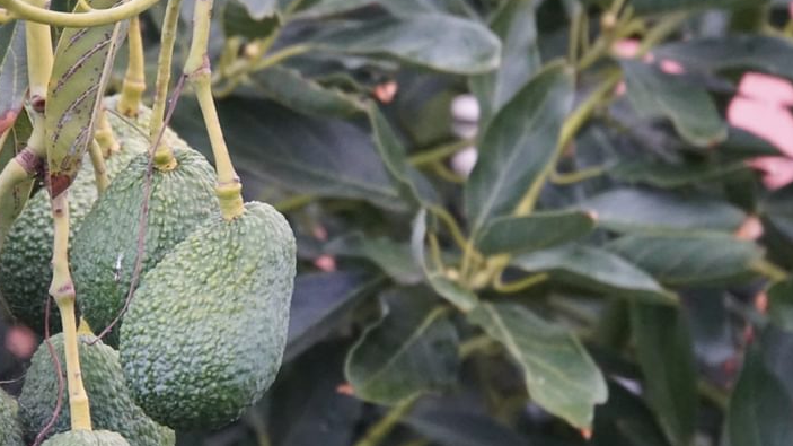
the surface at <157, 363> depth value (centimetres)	82.8
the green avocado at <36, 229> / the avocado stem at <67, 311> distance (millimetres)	76
